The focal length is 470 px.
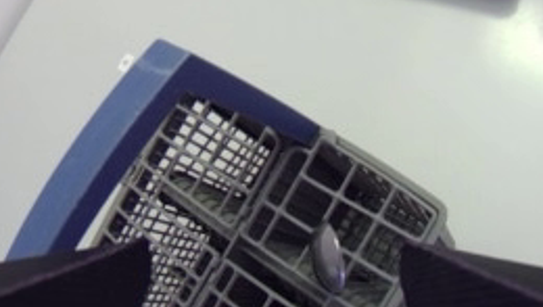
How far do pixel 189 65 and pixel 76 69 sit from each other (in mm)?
407

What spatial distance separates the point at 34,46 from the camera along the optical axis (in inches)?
21.14

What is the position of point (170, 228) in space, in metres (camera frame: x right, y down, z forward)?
(-0.049, 0.037, 0.224)

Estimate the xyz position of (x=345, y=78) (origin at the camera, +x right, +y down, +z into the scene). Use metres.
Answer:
(0.054, -0.054, 0.336)

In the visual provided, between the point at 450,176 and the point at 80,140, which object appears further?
the point at 450,176

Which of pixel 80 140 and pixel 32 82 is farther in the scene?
pixel 32 82

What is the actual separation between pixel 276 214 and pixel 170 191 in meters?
0.060

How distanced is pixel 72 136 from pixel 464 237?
375mm

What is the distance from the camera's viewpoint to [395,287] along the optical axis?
0.548ft

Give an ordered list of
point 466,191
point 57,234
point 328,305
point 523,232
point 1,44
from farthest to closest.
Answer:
point 1,44
point 466,191
point 523,232
point 328,305
point 57,234

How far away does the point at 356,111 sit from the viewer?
326 millimetres

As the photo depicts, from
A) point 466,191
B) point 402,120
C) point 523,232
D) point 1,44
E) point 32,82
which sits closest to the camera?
point 523,232

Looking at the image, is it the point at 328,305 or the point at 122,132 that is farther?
the point at 328,305

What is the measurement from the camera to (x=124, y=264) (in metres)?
0.092

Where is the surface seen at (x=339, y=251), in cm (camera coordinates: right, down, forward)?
(2.5, 3.7, 17.5)

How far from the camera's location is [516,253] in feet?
0.831

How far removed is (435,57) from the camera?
310mm

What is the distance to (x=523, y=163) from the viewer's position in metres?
0.266

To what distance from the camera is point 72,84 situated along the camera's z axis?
0.476 m

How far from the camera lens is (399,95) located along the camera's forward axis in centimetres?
31.5

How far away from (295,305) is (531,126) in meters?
0.193

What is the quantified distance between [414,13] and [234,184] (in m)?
0.206

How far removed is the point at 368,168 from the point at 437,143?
0.423 feet
